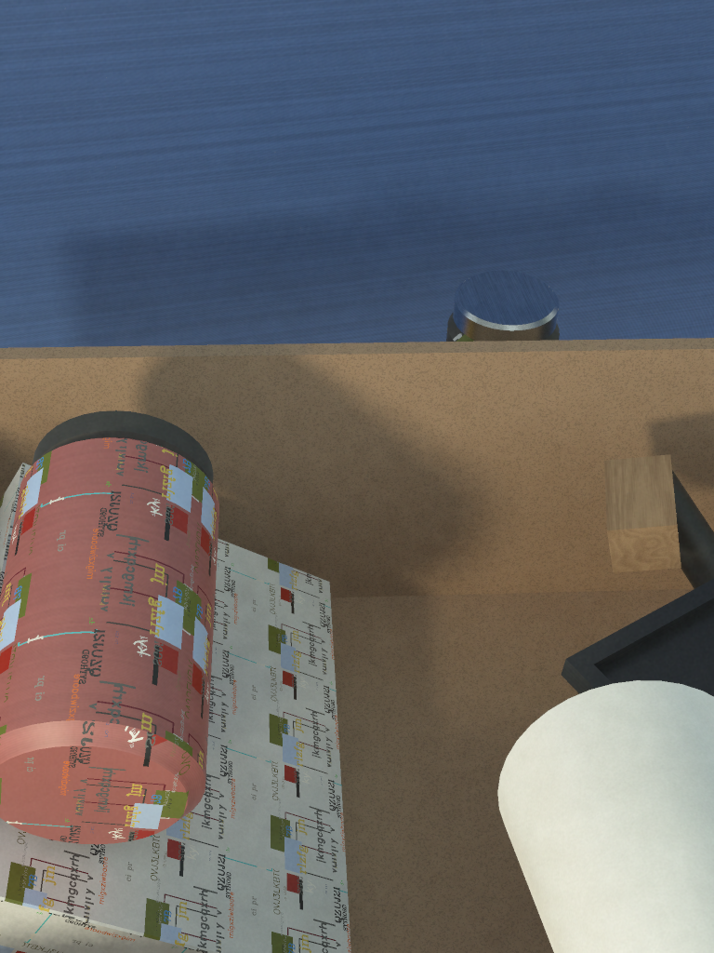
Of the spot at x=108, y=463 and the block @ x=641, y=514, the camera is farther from the block @ x=641, y=514.
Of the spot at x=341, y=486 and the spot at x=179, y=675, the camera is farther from the spot at x=341, y=486.
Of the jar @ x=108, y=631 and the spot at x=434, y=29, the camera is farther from the spot at x=434, y=29.
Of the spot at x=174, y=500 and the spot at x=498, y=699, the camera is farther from the spot at x=498, y=699.
